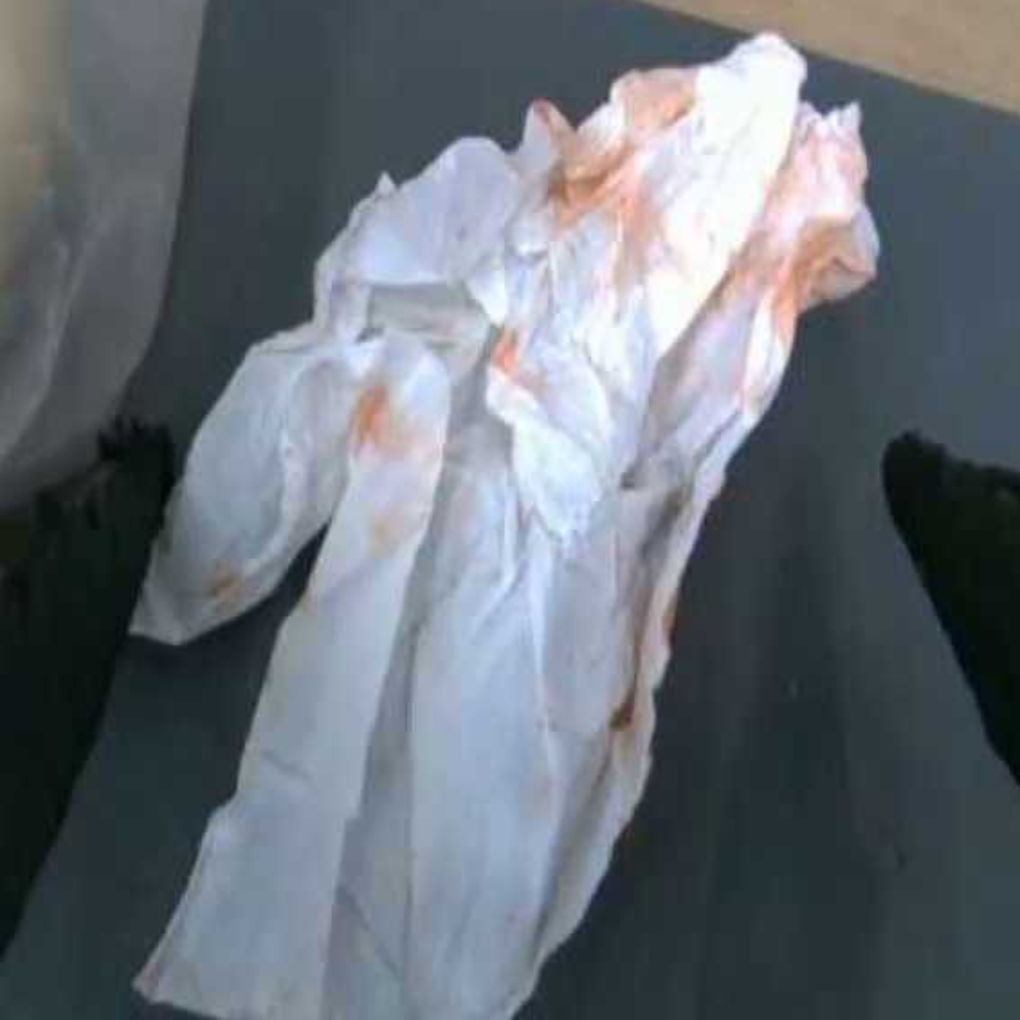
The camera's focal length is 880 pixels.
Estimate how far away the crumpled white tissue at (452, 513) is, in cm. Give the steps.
Physical size ~ 6.3 cm
Edges: (213, 407), (673, 612)
Size in pixels = sqrt((673 - 213)**2 + (612 - 407)**2) = 504 px
Depth = focal length * physical size / size in pixels = 880 * 6.3 / 504 = 11.0 cm
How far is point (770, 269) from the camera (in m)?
0.126
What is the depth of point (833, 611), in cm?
13.2
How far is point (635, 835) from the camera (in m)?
0.115
